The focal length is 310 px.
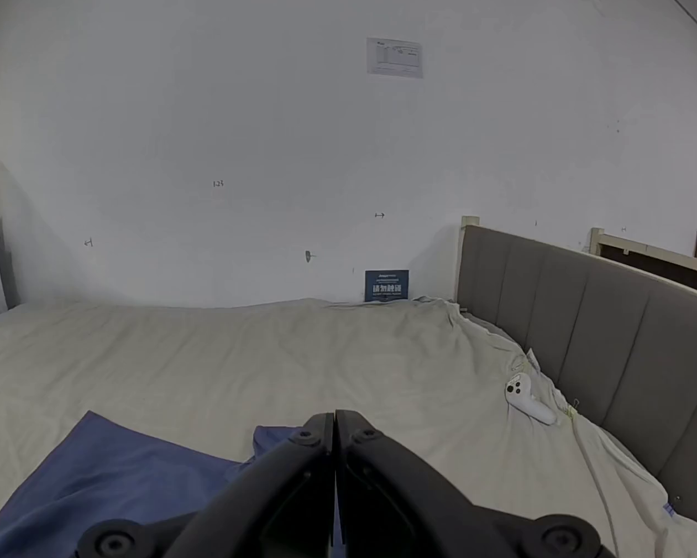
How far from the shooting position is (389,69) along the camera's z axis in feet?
3.392

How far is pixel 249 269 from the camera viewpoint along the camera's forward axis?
1.166m

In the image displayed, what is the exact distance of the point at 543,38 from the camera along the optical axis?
1028 millimetres

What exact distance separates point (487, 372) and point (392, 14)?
1.321 meters

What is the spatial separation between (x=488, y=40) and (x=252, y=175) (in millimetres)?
1176

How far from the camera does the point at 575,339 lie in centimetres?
53.7

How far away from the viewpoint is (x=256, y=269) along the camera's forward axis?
1.169 m

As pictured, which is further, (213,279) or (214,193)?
(213,279)

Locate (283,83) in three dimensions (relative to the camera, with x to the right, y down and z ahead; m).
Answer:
(-0.238, -0.726, 1.003)

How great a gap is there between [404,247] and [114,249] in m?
1.207

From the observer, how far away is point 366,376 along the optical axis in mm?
679

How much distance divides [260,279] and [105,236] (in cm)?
71.5

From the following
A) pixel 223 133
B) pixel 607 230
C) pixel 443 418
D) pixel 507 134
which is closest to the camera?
pixel 443 418

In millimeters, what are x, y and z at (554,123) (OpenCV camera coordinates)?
(962, -722, 1145)

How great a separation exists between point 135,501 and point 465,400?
0.609m

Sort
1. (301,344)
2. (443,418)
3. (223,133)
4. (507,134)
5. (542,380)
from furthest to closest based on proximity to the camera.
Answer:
(507,134) > (223,133) > (301,344) > (542,380) > (443,418)

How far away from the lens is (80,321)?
0.869 m

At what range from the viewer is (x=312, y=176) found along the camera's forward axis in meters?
1.110

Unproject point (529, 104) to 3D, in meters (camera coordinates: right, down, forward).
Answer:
(0.812, -0.776, 1.114)

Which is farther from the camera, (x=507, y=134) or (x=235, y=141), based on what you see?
(x=507, y=134)

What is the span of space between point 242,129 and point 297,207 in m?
0.363

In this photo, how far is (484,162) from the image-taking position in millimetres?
1166

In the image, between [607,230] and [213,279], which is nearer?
[213,279]
